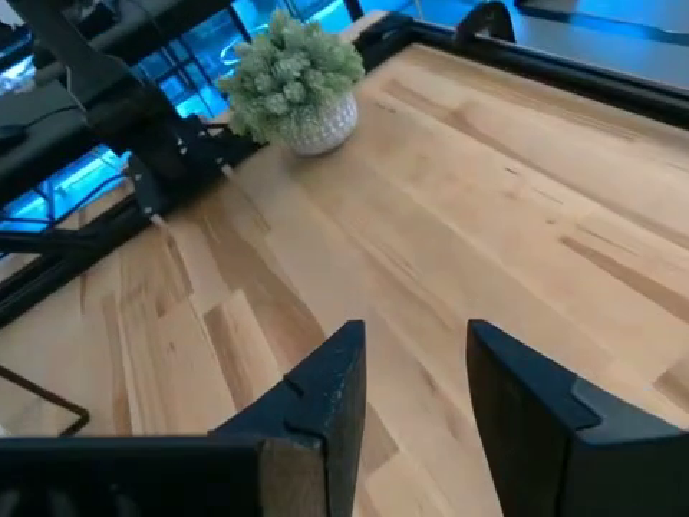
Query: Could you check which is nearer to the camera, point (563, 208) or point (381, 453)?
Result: Point (381, 453)
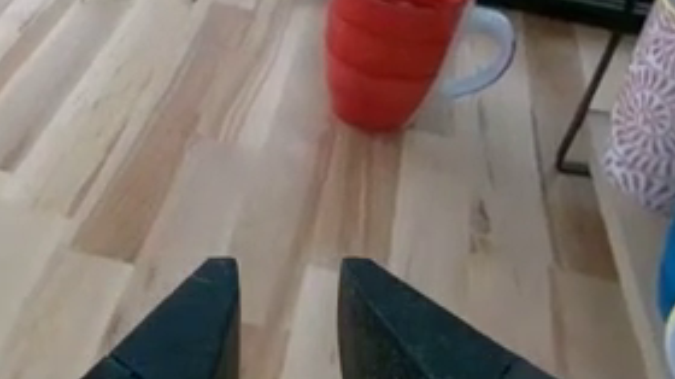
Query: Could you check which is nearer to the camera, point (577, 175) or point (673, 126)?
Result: Point (673, 126)
